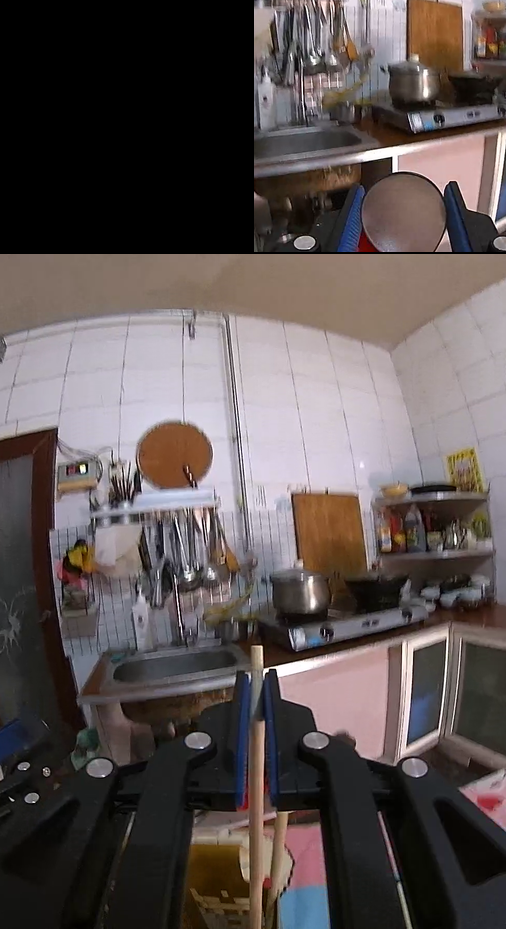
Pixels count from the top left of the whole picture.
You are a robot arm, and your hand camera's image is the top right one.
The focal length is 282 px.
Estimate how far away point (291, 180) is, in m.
0.892
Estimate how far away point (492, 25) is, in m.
1.828
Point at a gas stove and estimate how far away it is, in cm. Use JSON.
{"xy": [449, 112], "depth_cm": 120.4}
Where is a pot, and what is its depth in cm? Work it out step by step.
Pixel: (415, 81)
Endpoints: (388, 88), (438, 77)
Apparent size = sqrt((438 - 388)**2 + (88 - 77)**2) = 51 px
True size ~ 23.2 cm
Distance = focal length * true size / apparent size = 282 * 23.2 / 51 = 128.3 cm
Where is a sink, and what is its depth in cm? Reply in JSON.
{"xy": [301, 144], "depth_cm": 102.4}
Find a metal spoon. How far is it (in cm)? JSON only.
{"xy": [403, 219], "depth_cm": 11.6}
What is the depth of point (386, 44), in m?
1.521
